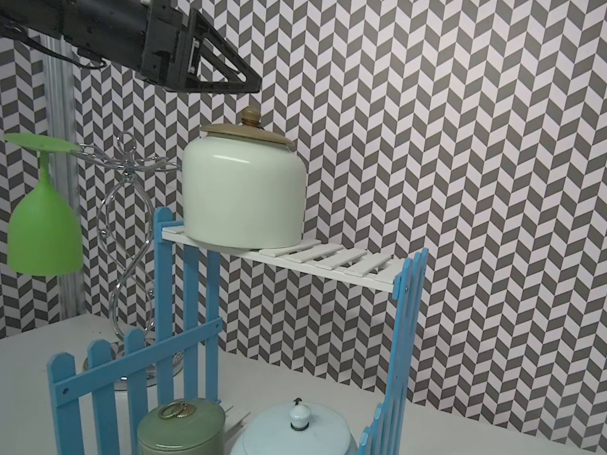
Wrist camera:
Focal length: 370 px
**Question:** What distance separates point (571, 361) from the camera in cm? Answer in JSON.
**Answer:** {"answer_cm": 49.6}

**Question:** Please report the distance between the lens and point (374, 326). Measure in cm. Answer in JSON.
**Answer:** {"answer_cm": 62.6}

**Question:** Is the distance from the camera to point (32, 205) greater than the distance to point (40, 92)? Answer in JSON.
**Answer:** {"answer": false}

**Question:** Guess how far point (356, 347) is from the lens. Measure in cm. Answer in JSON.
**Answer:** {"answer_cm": 64.3}

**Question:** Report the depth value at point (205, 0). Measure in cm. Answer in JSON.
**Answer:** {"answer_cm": 69.8}

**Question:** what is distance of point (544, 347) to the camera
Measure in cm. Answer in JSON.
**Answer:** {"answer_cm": 51.2}

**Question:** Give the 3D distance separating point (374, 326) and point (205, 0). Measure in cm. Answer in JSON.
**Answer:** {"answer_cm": 59.2}

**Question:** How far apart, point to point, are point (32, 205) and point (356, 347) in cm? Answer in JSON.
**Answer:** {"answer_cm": 52.7}

